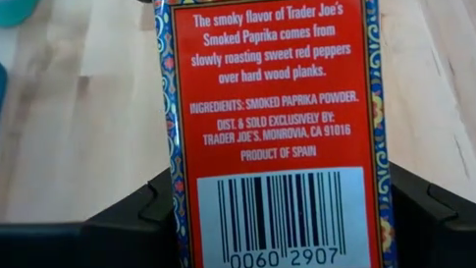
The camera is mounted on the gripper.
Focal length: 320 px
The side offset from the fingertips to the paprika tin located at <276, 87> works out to 0.5 cm left.
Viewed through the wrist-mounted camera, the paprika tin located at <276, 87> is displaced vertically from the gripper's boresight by 3.7 cm up.
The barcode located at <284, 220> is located 5.0 cm from the end effector's fingertips.
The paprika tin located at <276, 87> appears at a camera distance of 6.0 cm.
